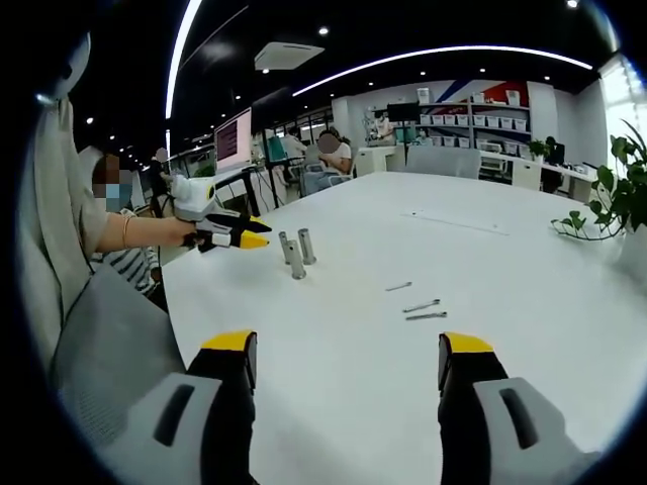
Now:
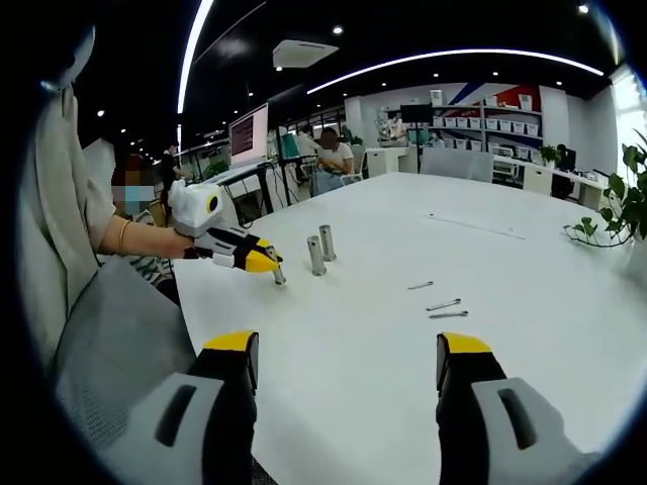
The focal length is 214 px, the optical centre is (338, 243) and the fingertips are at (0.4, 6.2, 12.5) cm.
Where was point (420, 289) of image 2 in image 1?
[398, 290]
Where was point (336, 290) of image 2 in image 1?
[317, 292]
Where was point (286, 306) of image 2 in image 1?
[272, 307]
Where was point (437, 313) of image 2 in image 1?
[414, 315]
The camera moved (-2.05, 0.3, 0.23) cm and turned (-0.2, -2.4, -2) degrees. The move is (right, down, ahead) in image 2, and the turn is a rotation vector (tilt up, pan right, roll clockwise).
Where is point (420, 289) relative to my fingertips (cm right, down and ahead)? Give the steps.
Match in image 1: (398, 290)
Lens distortion: too large to triangulate
Depth ~ 28.7 cm
Right of the camera ~ 11.9 cm
Down from the camera ~ 6.6 cm
From the fingertips = (right, down, depth) - fingertips = (11.9, 6.6, 28.7) - (0.4, 6.2, 12.5) = (11.5, 0.4, 16.2) cm
Between the fingers? no
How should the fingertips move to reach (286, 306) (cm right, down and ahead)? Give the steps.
Match in image 1: (272, 307)
Lens distortion: too large to triangulate
Depth ~ 29.3 cm
Right of the camera ~ -7.4 cm
Down from the camera ~ 9.1 cm
From the fingertips = (right, down, depth) - fingertips = (-7.4, 9.1, 29.3) - (0.4, 6.2, 12.5) = (-7.8, 2.9, 16.8) cm
Between the fingers? no
